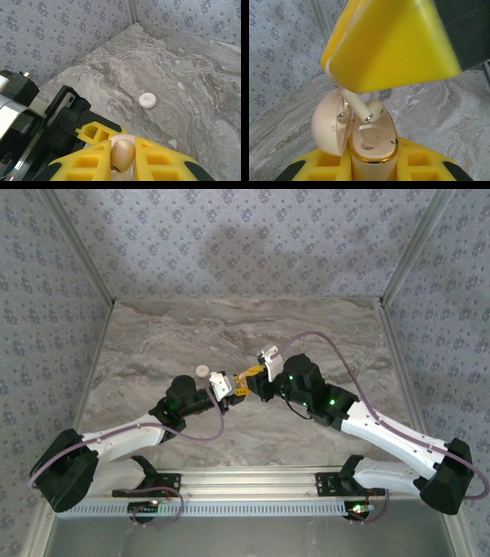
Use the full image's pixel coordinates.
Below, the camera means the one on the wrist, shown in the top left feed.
Q: Find the true width of the disc @ (147,100).
A: 5 centimetres.
Q: Range to the disc @ (147,100)?
A: 41 centimetres.
